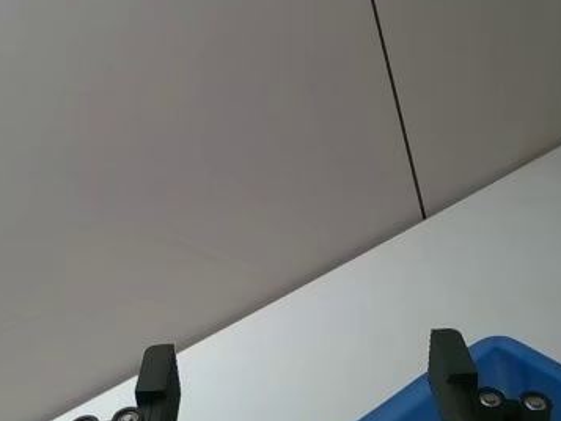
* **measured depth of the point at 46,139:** 468 millimetres.
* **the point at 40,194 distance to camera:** 473 millimetres.
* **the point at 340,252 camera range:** 623 millimetres.
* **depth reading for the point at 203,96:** 519 millimetres.
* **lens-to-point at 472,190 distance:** 690 millimetres.
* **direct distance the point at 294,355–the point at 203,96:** 227 millimetres.
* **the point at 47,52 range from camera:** 456 millimetres.
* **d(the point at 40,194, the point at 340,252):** 291 millimetres.
